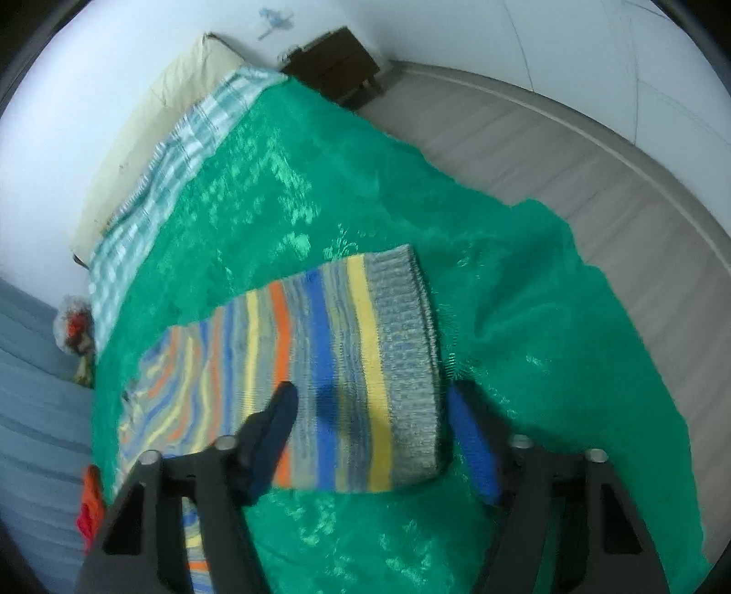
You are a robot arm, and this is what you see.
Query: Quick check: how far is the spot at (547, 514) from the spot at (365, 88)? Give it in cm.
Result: 159.4
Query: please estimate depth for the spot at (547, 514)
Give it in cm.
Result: 4.0
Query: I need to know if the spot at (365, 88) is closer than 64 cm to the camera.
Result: no
